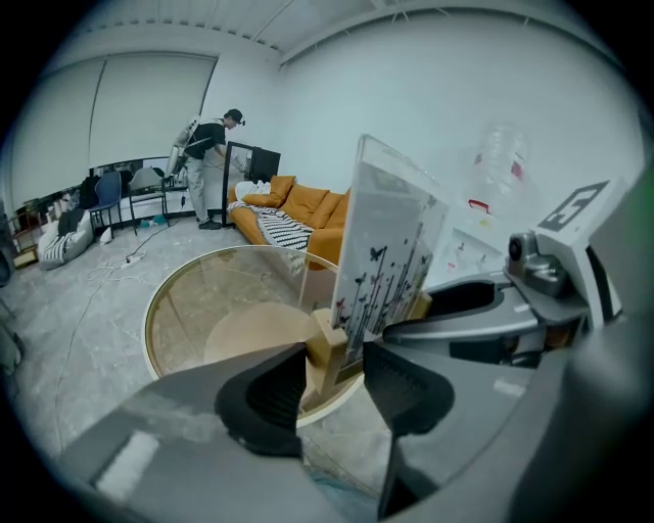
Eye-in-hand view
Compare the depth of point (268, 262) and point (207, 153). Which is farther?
point (207, 153)
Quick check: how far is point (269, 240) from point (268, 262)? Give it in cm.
31.6 centimeters
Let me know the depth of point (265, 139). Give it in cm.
182.3 centimeters
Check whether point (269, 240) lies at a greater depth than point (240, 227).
no
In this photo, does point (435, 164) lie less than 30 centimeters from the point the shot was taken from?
no
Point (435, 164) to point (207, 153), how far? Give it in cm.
235.0 centimeters
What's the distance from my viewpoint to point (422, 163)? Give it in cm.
76.4 centimeters
